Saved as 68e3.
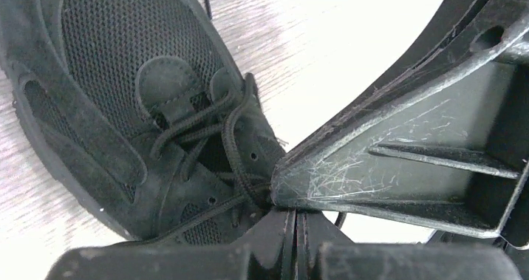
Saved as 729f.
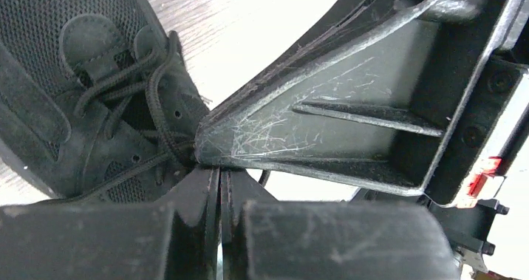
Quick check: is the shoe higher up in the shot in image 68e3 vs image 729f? No.
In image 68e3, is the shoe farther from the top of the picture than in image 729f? Yes.
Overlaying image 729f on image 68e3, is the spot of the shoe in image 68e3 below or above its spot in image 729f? Below.
